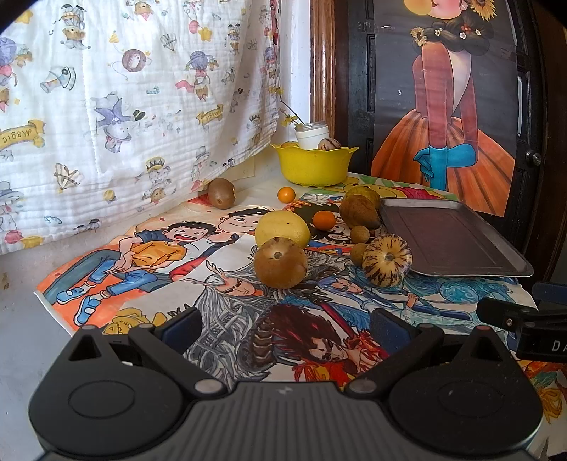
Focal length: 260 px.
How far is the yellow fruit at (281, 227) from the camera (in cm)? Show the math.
Real size ≈ 5.9 cm
Opposite edges: (255, 227), (309, 229)
Size in pixels = sqrt((309 - 255)^2 + (229 - 227)^2) = 54 px
Distance = focal length * real size / size in pixels = 260 * 5.9 / 54 = 28.4 cm
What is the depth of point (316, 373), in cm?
14.4
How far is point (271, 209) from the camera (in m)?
0.471
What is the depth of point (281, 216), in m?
0.286
